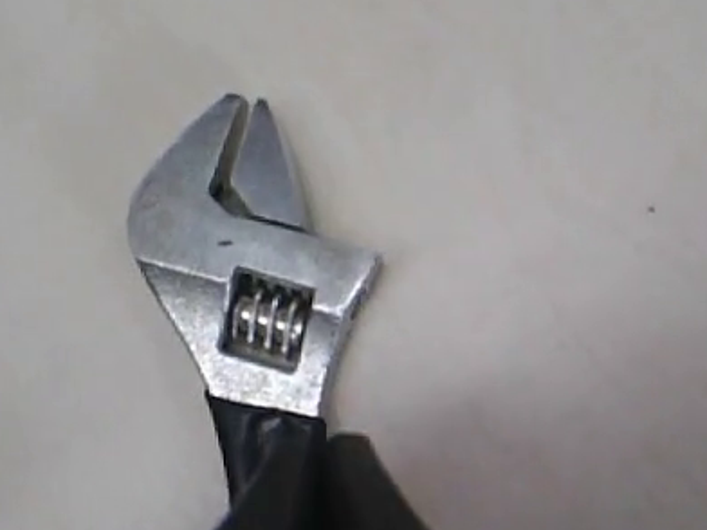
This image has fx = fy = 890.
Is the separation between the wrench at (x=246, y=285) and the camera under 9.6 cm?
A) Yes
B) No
B) No
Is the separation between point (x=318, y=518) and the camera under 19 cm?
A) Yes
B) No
A) Yes
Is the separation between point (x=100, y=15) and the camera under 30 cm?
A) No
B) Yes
B) Yes
